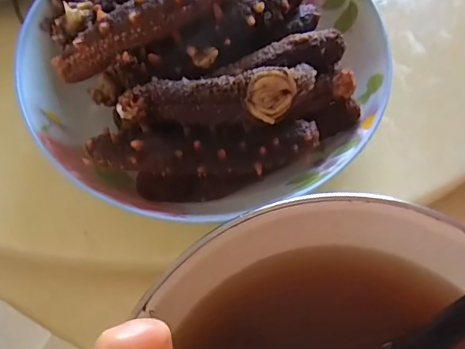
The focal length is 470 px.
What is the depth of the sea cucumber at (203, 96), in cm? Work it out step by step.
Opposite edges: (115, 106), (311, 88)
True size: about 9.0 cm
Size in pixels = sqrt((311 - 115)^2 + (106 - 88)^2) = 197 px
Depth = focal length * true size / size in pixels = 470 * 9.0 / 197 = 21.5 cm
